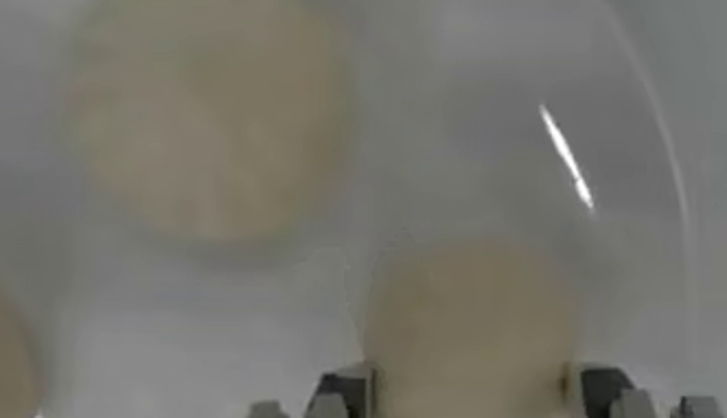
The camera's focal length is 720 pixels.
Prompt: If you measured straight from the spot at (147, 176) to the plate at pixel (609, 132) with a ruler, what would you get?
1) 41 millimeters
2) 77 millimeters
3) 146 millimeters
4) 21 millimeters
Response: 3

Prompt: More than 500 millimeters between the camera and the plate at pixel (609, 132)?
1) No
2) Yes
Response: 1

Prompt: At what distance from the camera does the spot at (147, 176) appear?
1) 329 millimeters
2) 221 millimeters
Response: 2

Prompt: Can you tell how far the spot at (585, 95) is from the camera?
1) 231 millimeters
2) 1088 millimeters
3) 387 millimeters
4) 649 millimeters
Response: 1

